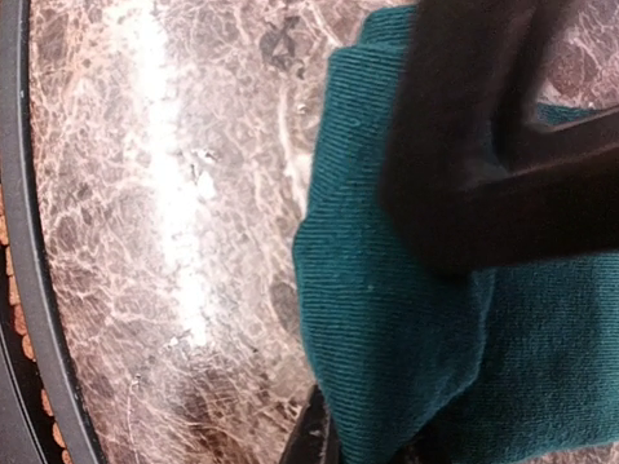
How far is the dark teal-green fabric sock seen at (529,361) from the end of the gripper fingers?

around 0.039 meters

